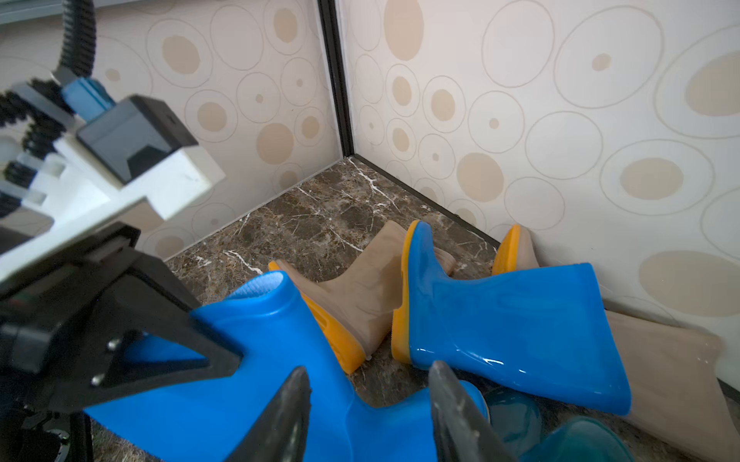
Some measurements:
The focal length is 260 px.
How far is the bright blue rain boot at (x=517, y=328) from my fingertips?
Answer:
333 millimeters
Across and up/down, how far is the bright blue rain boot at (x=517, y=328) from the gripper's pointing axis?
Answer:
199 millimeters to the right, then 180 millimeters down
